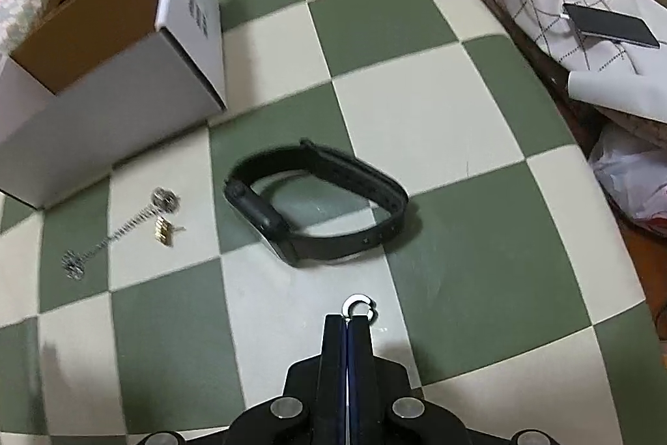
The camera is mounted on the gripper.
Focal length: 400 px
Does the phone sit sideways between the black smartwatch and the image's left edge?
no

A bar sliding in from the right side of the image would reach which one last, the phone or the black smartwatch?
the black smartwatch

Cutting a taut straight cable from the camera to each object, which object, the phone or the black smartwatch, gets the shorter cable?
the black smartwatch

If this were one lens of a stereo pair, which would show the larger disparity between left and right images: the black smartwatch or the phone?
the black smartwatch

With col = 1 - int(2 * x / width), which index would the box at pixel (118,71) get, column 0 or column 1?
column 1

To drag the box at pixel (118,71) toward the middle of the image, which side of it do you hold, left or right?
right

